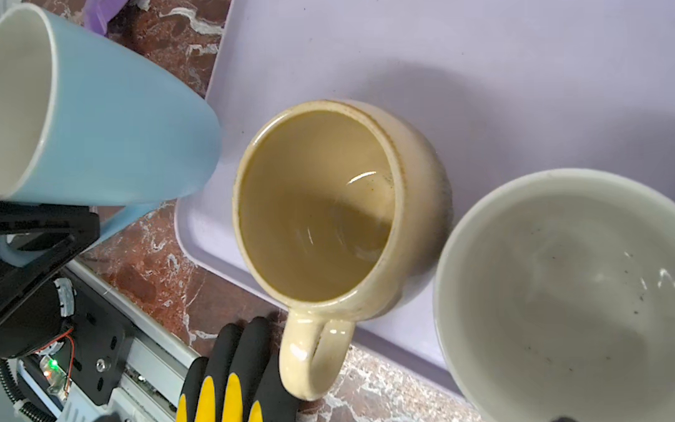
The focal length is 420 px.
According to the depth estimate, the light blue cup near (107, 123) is 19 centimetres from the camera.
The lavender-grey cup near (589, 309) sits 21 centimetres from the camera.
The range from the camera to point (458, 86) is 25 centimetres.
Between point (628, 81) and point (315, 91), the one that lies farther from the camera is point (315, 91).
